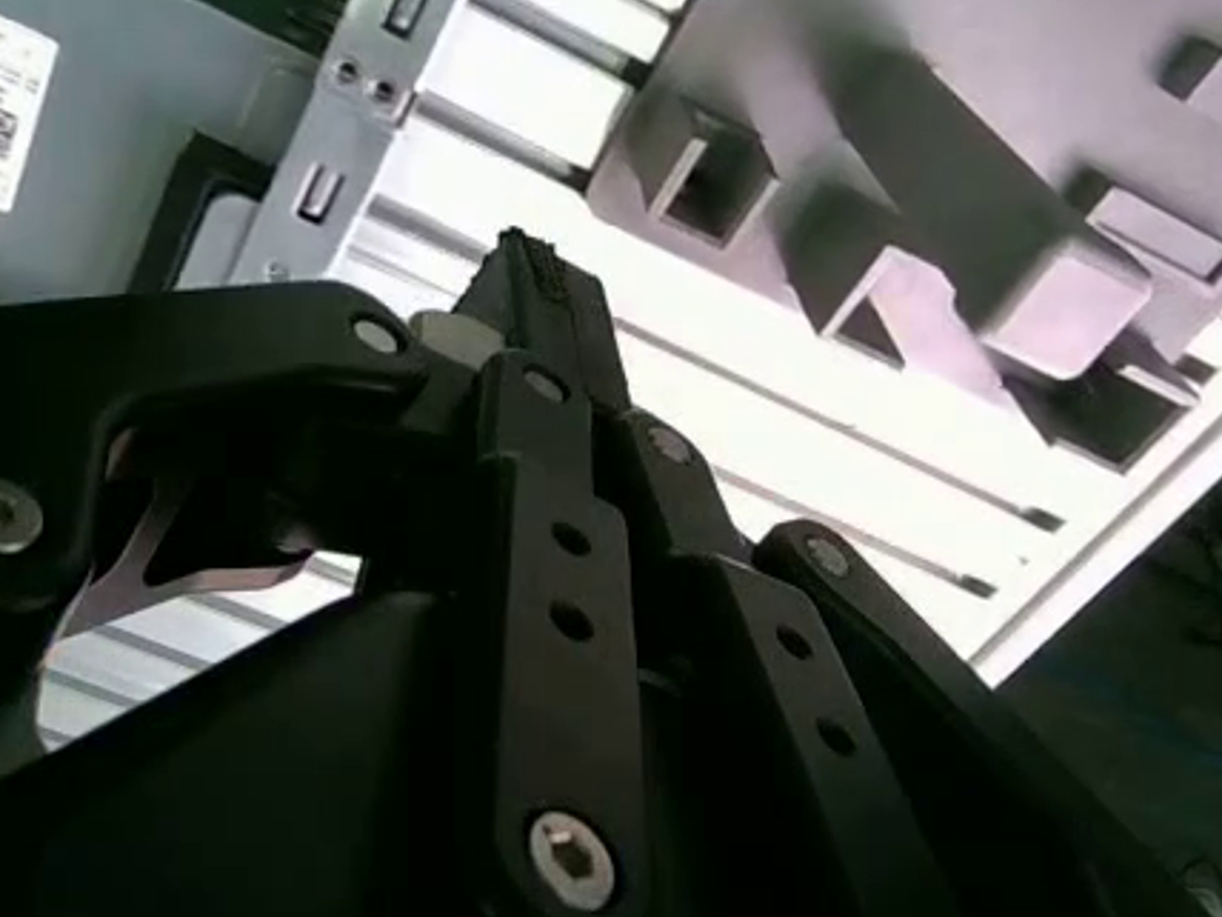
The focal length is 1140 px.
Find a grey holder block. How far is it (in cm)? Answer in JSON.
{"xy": [1046, 287], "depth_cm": 23.3}
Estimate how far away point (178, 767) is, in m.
0.068
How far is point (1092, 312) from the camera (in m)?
0.236
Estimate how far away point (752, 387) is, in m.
0.420
